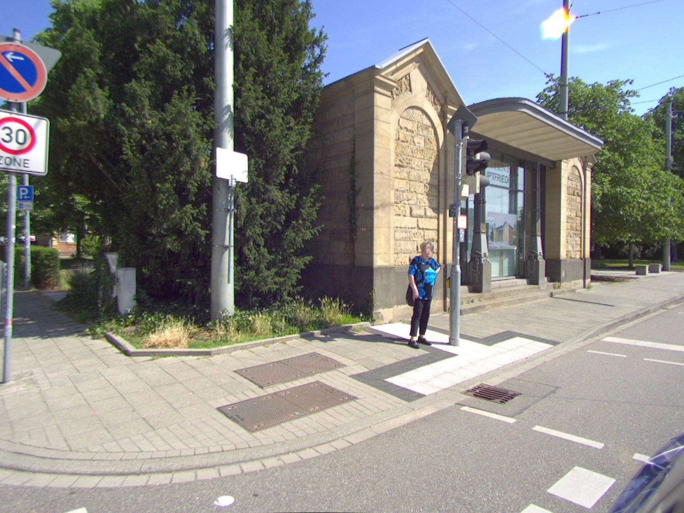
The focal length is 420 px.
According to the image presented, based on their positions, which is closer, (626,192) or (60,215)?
(60,215)

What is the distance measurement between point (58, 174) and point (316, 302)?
16.7 ft

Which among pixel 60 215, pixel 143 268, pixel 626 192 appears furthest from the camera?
pixel 626 192

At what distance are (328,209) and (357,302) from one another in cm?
168

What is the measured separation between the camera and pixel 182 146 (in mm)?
5975

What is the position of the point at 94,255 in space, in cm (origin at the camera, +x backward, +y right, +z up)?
(-639, -385, 1)

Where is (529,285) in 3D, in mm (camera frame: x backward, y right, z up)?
(-12304, 5263, -781)

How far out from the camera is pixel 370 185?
299 inches

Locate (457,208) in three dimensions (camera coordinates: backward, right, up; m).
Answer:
(-10.69, 2.85, 1.14)

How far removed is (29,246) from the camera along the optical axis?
37.4 feet

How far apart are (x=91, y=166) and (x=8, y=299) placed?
5.65 meters

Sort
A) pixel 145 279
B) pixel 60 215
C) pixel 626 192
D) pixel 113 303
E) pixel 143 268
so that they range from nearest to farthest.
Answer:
pixel 145 279 → pixel 113 303 → pixel 143 268 → pixel 60 215 → pixel 626 192

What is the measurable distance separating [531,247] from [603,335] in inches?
201

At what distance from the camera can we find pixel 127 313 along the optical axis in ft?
20.6

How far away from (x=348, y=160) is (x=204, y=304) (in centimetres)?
338

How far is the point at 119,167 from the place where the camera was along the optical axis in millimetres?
6687

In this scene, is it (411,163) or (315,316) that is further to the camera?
(411,163)

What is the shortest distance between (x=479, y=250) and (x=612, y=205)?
30.6 feet

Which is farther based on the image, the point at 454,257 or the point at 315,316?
the point at 454,257

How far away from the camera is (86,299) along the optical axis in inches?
242

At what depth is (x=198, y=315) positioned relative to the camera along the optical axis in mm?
6224

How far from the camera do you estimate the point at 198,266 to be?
626 cm

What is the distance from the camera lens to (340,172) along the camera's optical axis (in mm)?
7455
